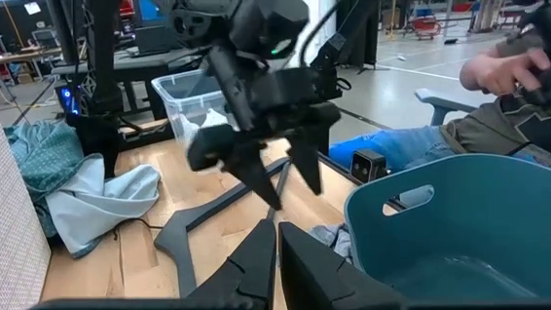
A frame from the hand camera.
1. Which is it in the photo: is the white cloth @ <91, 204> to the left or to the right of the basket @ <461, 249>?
Left
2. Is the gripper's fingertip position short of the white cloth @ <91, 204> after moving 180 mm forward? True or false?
True
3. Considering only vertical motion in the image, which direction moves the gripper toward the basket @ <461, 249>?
Down
